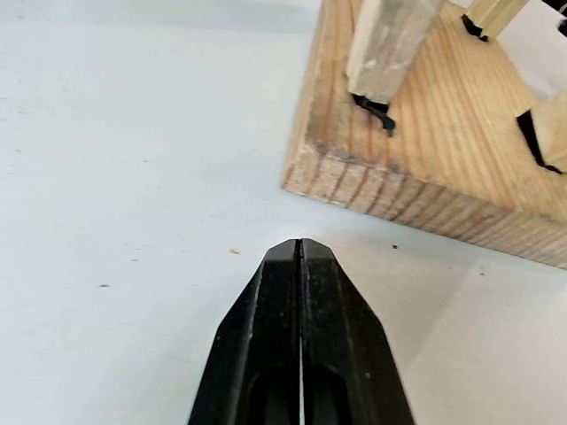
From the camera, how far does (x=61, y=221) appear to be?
9.3cm

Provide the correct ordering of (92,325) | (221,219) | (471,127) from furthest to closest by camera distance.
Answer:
(471,127), (221,219), (92,325)

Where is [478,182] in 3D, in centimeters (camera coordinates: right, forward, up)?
(7.7, 11.2, 2.0)

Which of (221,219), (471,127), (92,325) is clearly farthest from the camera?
(471,127)

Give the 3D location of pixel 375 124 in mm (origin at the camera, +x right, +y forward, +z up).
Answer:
(35, 113, 44)

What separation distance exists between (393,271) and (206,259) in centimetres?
7.4

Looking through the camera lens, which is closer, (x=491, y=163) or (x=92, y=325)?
(x=92, y=325)

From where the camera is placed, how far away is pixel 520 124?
14.6 cm

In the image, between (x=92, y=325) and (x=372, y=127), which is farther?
(x=372, y=127)

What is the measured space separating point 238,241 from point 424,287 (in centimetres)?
7.8

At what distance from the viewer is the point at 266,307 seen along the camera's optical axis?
0.06 m

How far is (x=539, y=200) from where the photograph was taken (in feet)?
0.39

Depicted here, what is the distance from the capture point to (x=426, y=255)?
0.12 meters

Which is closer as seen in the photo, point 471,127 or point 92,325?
point 92,325

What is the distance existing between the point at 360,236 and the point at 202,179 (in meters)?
0.07

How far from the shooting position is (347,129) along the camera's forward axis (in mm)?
107

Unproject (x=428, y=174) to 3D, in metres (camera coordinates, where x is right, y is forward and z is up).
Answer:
(0.053, 0.106, 0.022)

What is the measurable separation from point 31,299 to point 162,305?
3.7cm

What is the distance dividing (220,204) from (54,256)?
0.06 metres

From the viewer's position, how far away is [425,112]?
129 millimetres

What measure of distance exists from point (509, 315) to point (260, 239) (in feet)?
0.37

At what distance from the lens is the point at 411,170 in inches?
4.13

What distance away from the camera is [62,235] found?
91mm
